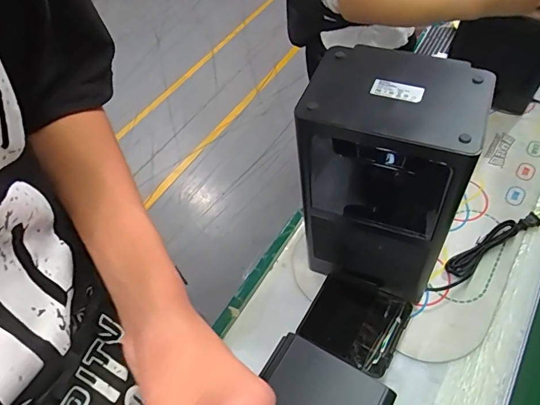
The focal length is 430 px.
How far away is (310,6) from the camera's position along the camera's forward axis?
0.895m

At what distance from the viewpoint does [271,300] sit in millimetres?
719

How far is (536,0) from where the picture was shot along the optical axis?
652mm

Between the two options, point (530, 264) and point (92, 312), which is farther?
point (530, 264)

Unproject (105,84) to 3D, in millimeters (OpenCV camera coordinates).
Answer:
(-137, -99, 369)

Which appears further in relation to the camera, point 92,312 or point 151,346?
point 92,312

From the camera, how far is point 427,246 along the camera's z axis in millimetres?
531

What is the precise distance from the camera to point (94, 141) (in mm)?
344

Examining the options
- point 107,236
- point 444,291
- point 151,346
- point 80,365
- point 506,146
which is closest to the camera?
point 151,346

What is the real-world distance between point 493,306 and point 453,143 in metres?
0.371

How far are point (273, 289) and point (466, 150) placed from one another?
1.403ft

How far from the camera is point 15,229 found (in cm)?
27.4

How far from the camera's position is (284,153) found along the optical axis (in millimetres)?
1853

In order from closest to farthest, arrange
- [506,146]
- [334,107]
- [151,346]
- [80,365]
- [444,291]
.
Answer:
[151,346] < [80,365] < [334,107] < [444,291] < [506,146]

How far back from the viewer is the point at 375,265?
24.57 inches

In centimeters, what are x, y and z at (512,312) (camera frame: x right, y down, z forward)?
(37.4, 17.0, 63.5)

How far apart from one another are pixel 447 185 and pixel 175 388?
1.097 ft

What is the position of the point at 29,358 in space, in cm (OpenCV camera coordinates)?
(-15.1, 9.8, 28.2)

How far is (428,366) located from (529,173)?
42.5cm

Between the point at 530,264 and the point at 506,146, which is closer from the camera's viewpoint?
the point at 530,264

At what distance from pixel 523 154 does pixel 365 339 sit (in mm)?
510

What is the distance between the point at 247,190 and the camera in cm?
196.1

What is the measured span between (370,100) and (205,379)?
33.4 centimetres
